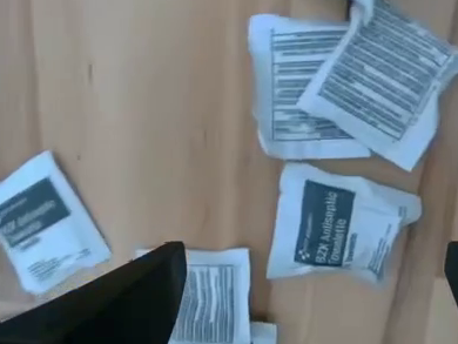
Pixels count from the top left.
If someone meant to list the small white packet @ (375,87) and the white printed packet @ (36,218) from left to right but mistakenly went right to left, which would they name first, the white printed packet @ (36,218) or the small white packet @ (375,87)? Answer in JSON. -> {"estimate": "the small white packet"}
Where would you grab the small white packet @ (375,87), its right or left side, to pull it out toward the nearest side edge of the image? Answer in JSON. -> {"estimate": "right"}
